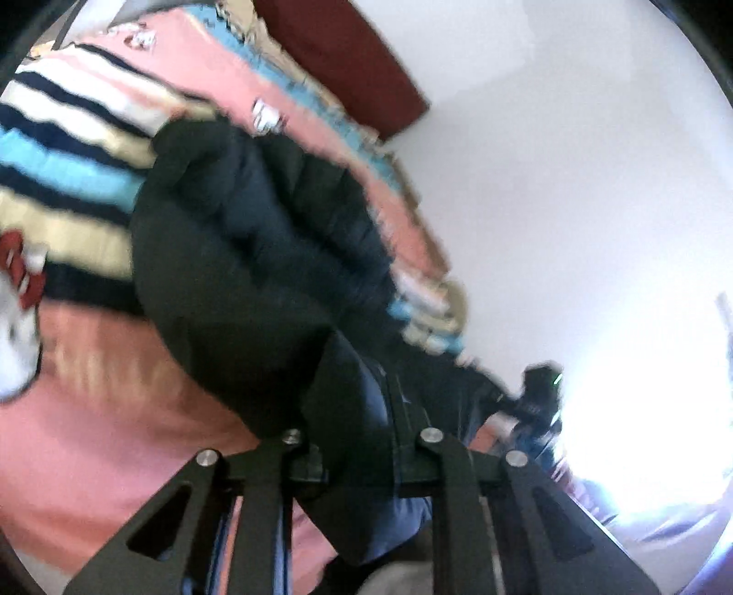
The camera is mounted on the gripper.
depth reading for the spot at (x=535, y=375) (inches) ... 14.8
the spot at (x=541, y=229) range from camera (inches) ... 40.7
farther from lens, the spot at (x=376, y=105) or the spot at (x=297, y=121) ... spot at (x=376, y=105)
depth difference (the spot at (x=165, y=375) farther than the spot at (x=310, y=486)) (inches) ... 5.1
the spot at (x=547, y=100) distance from viewpoint (inches) ... 42.1
